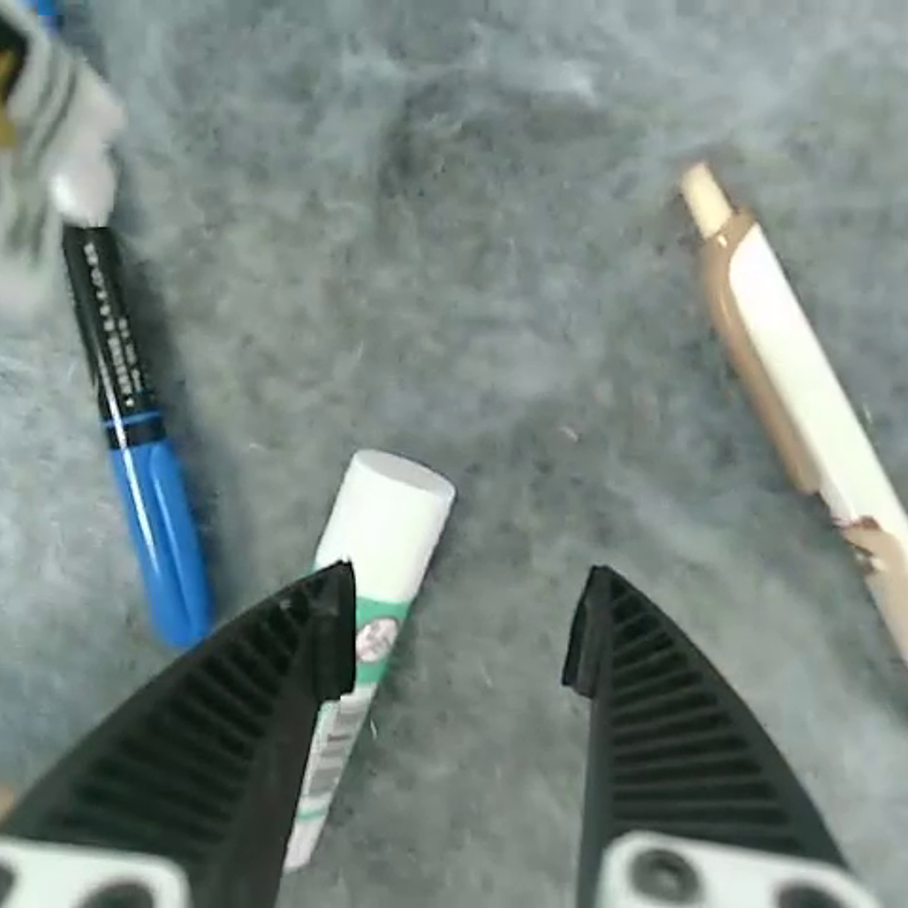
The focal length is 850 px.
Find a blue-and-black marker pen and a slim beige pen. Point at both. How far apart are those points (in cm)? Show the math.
Blue-and-black marker pen: pixel (148, 471), depth: about 16.3 cm
Slim beige pen: pixel (818, 443), depth: about 14.6 cm
Difference across the image: about 12.0 cm
Depth difference = 16.3 - 14.6 = 1.7 cm
Straight-line distance = sqrt(difference across the image^2 + depth difference^2) = sqrt(12.0^2 + 1.7^2) = 12.1 cm
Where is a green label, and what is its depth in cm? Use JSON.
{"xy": [381, 615], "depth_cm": 15.5}
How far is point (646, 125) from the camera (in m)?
0.148
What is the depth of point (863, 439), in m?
0.146
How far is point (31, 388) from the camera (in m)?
0.173
